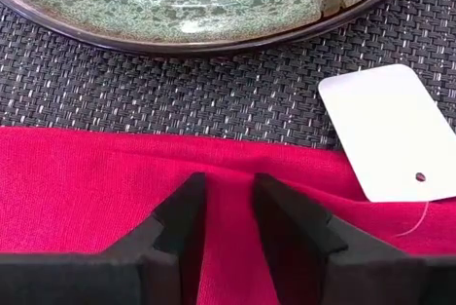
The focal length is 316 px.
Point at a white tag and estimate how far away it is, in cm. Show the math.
Location: (398, 131)
Opposite edges: (369, 69), (432, 201)
Span in pixels = sqrt((432 - 369)**2 + (201 - 69)**2) = 146 px
Real span ~ 4.8 cm
Distance from the camera = focal length * real span / span in pixels = 316 * 4.8 / 146 = 10.4 cm
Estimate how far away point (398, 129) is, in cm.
10.5
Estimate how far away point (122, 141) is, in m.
0.108
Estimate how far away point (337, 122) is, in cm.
10.7
